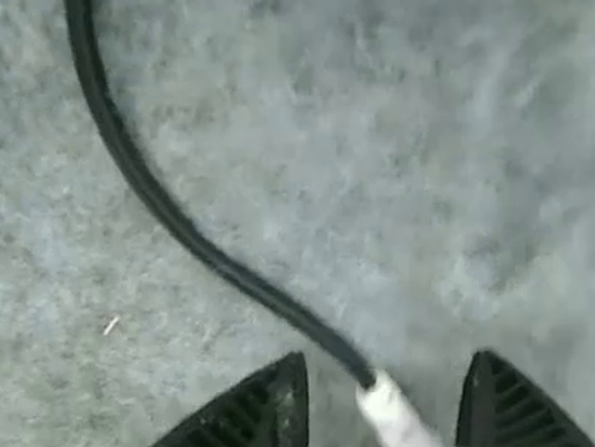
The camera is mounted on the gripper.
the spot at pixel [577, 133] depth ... 115 mm
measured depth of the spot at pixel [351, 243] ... 122 mm
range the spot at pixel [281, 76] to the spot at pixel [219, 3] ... 14 mm
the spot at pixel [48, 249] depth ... 118 mm
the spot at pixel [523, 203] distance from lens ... 120 mm
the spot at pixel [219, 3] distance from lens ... 103 mm
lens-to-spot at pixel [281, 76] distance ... 108 mm
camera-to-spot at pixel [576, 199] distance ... 121 mm
